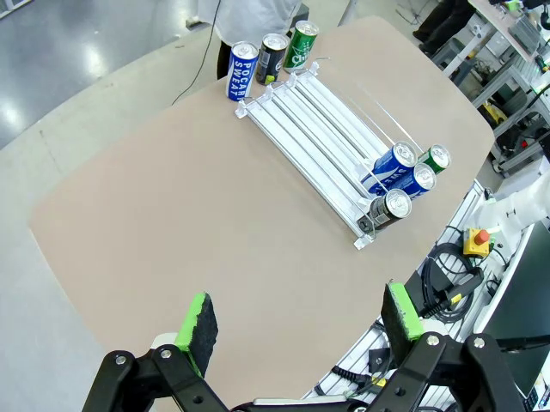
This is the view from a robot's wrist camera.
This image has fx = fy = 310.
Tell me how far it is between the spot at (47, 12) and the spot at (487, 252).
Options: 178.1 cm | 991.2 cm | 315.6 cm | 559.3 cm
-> 315.6 cm
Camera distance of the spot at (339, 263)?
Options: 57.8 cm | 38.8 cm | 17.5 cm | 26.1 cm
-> 57.8 cm
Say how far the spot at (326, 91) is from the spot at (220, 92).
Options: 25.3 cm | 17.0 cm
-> 25.3 cm
